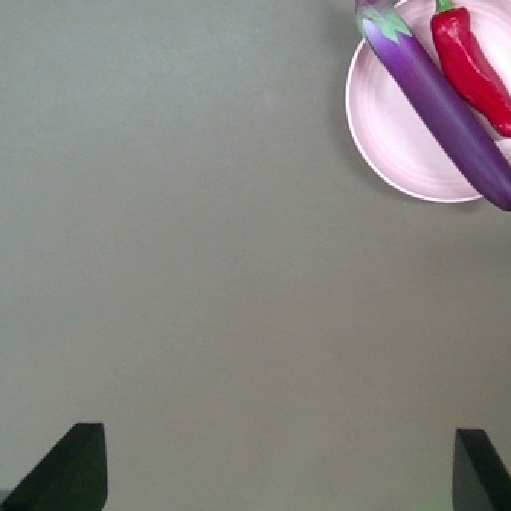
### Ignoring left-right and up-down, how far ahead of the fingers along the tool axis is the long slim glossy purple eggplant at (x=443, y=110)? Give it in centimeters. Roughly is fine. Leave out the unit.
37

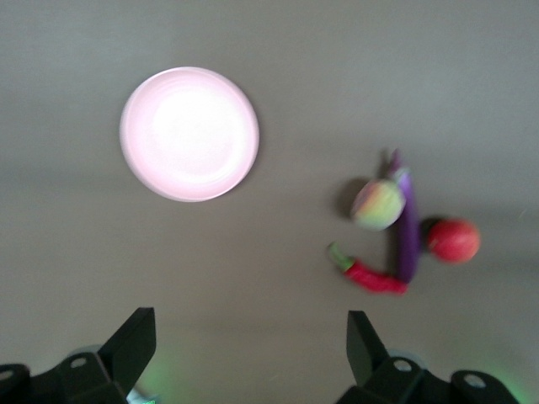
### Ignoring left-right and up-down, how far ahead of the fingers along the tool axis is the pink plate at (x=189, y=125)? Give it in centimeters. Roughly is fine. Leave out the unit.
35

